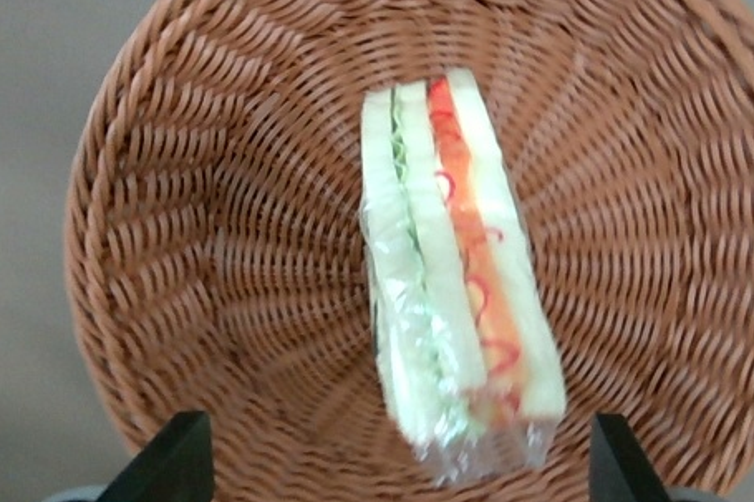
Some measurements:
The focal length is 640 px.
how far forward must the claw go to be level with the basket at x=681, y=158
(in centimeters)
12.9 centimeters
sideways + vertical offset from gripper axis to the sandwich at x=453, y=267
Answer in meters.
right by 0.012 meters, up by 0.030 meters
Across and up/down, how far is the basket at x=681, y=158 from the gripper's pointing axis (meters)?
right by 0.113 meters, up by 0.058 meters
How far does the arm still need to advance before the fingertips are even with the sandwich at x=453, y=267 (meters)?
0.041 meters
